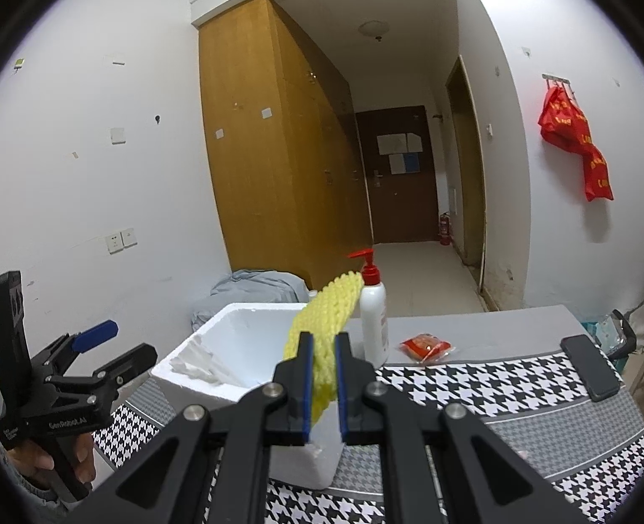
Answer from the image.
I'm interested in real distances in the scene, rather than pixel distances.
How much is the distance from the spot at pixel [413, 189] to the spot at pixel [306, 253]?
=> about 2.6 m
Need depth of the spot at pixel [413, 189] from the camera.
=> about 3.5 m
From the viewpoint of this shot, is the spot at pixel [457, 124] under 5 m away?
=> yes
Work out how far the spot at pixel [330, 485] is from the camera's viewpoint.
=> about 0.2 m
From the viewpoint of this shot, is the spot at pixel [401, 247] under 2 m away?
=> no
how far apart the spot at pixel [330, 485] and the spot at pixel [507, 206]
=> about 1.6 m
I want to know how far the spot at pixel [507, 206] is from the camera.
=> about 1.3 m
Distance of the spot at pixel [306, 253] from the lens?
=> about 1.6 m
